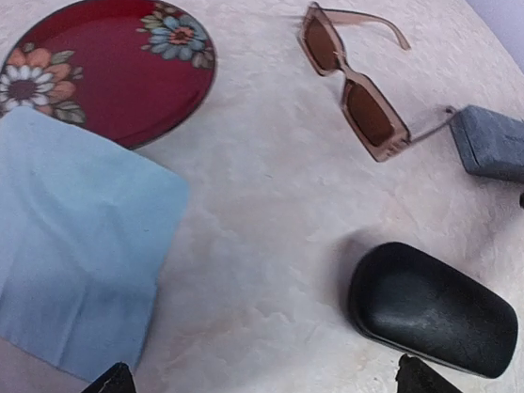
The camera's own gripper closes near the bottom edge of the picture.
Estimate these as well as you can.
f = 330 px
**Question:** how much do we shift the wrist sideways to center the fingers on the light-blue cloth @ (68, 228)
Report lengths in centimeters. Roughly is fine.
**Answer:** Approximately 11 cm left.

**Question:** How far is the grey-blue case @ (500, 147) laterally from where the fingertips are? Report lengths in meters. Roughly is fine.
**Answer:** Roughly 0.23 m right for the grey-blue case @ (500, 147).

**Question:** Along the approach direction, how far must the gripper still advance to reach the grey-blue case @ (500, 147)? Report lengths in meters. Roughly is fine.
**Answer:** 0.20 m or so.

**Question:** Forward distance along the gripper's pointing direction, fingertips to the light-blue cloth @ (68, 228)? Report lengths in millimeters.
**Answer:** Still 84 mm.

